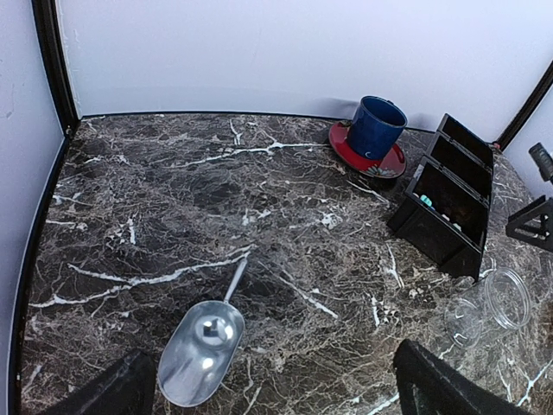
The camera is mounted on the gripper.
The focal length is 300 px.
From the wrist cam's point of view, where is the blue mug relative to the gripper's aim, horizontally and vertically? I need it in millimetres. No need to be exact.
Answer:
Right by 171 millimetres; up by 34 millimetres
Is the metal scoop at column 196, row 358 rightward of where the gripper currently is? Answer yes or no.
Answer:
No
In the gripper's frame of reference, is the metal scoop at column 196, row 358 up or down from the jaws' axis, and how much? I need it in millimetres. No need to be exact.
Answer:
Down by 115 millimetres
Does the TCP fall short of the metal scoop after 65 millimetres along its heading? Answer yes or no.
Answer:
Yes
